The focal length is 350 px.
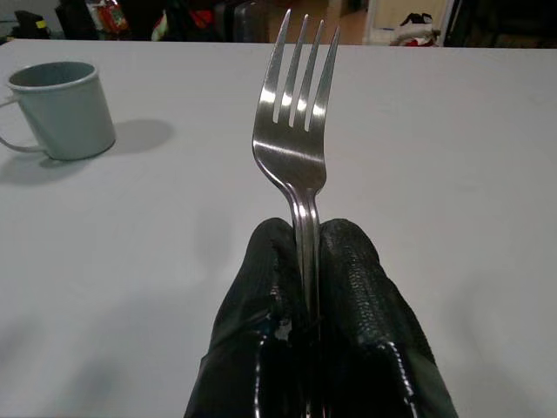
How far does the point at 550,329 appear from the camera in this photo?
207 millimetres

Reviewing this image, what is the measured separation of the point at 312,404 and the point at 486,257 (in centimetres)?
23.1

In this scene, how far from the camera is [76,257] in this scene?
0.247m

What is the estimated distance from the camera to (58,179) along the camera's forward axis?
0.318 metres

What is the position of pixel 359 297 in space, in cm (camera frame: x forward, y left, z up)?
(6.4, -1.5, -1.7)

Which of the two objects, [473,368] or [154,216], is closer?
[473,368]

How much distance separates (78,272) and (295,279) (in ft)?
0.717

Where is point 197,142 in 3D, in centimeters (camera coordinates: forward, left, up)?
(37.0, 8.4, 6.7)

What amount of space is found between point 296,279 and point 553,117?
49.7 cm

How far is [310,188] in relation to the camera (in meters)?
0.105

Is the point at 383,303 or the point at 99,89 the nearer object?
the point at 383,303

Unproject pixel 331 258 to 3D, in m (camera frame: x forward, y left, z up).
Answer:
(0.077, -0.012, -0.011)

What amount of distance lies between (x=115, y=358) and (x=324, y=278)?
6.56 inches

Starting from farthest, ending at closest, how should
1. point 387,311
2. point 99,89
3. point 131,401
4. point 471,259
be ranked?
point 99,89 > point 471,259 > point 131,401 > point 387,311

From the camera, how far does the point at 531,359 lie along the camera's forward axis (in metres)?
0.193

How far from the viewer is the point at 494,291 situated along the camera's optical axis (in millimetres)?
226

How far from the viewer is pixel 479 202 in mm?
296

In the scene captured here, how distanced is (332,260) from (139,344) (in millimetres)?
165

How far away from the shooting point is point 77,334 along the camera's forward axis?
0.203 meters

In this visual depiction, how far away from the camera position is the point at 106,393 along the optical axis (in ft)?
0.585

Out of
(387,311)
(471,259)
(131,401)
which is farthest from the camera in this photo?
(471,259)

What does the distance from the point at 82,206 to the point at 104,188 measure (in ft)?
0.088
